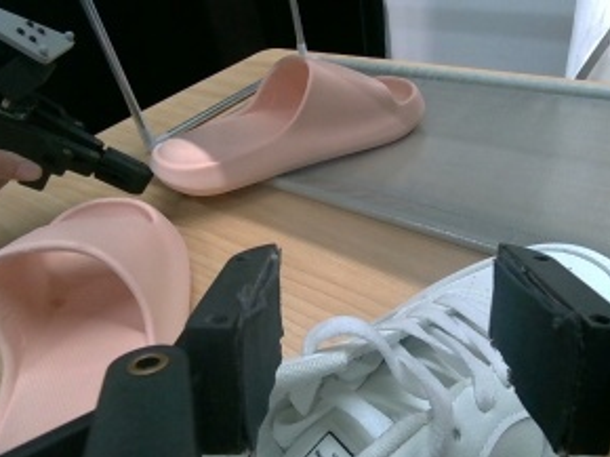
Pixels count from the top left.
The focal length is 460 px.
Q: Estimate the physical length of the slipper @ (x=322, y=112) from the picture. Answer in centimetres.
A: about 24cm
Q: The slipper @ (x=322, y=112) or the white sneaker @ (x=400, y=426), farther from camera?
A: the slipper
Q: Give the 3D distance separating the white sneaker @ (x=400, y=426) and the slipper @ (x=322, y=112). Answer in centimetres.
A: about 32cm
